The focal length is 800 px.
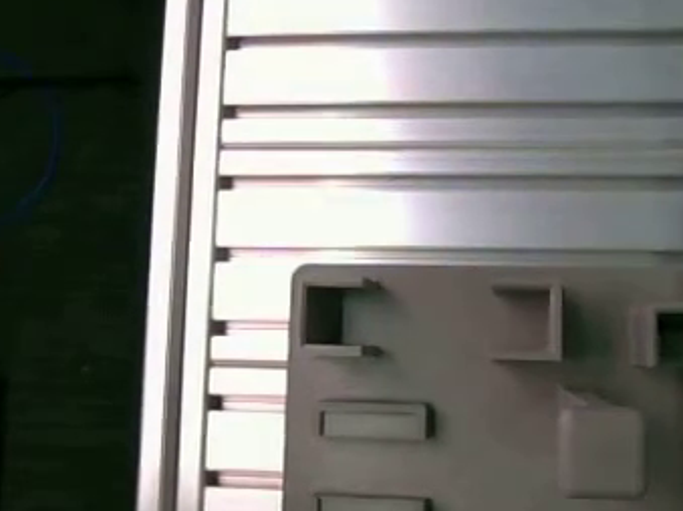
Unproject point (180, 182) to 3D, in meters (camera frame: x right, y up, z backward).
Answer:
(-0.087, 0.040, -0.455)

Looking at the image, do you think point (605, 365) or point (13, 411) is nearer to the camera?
point (605, 365)

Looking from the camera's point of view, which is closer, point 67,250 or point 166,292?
point 166,292

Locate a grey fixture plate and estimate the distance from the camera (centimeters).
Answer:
[490, 405], 39.7 centimeters

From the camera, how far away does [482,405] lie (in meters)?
0.398

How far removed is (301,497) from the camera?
1.351 ft

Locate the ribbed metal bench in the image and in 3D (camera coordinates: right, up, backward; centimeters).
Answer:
(510, 61), at (9.1, 10.5, -42.1)

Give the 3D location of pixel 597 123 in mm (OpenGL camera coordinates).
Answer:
(135, 70, -408)

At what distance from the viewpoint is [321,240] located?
0.436m

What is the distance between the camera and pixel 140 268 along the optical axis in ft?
4.378

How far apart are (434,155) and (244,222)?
110 millimetres

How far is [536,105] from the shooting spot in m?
0.416

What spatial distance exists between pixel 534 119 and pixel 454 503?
203 mm

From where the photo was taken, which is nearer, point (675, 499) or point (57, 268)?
point (675, 499)

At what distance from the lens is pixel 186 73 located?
1.517 ft

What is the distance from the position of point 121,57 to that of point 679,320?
1.195m

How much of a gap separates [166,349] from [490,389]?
0.573 feet

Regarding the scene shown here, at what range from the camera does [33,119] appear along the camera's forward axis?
1391 mm

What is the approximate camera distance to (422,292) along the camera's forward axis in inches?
16.27
